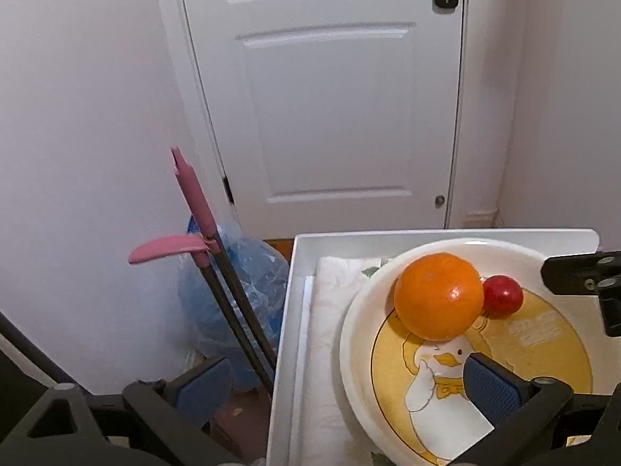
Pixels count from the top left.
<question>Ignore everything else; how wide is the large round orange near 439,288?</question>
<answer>approximately 0.061 m</answer>
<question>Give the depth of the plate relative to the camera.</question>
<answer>approximately 0.255 m</answer>
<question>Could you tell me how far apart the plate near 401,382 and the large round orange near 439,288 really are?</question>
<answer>approximately 0.067 m</answer>
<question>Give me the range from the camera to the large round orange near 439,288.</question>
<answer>approximately 0.250 m</answer>
